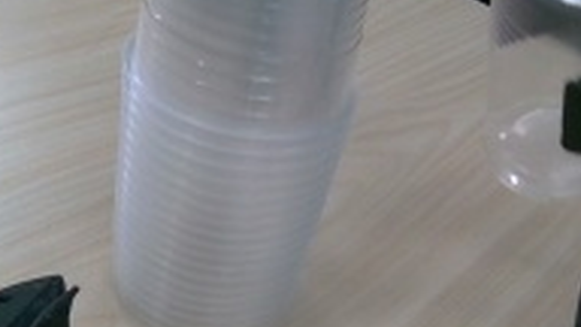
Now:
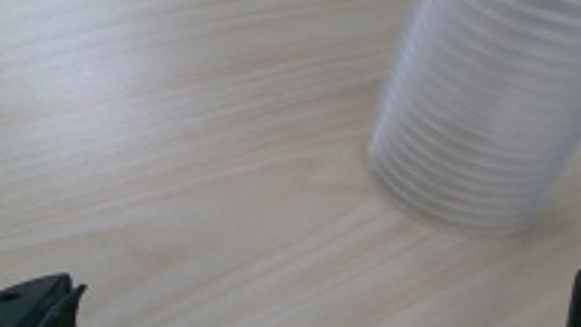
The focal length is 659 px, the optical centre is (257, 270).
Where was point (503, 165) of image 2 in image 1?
[235, 287]
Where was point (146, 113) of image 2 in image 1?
out of view
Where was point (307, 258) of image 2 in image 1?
out of view
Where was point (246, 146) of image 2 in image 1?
out of view
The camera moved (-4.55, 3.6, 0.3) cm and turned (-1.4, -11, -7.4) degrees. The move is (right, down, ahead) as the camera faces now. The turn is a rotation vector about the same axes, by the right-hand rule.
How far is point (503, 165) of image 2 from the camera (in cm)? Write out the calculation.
Match in image 1: (235, 287)
Lens distortion: small
With the camera's turn undone = (235, 287) rotated by (1.4, 11, 7.4) degrees = (361, 276)
Shift in x = 361 - 503 = -142 px
Pixels from centre = 361 - 257 = 104 px
Depth = (focal length * move right - pixels from centre * move ahead) / shift = (659 * (-4.55) - 104 * 0.3) / (-142) = (-2998.45 - 31.2) / (-142) = -3029.65 / (-142) = 21.3 cm
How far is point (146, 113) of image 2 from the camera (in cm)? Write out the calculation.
Match in image 1: out of view, so can't triangulate
Depth by eye ~ 25.0 cm
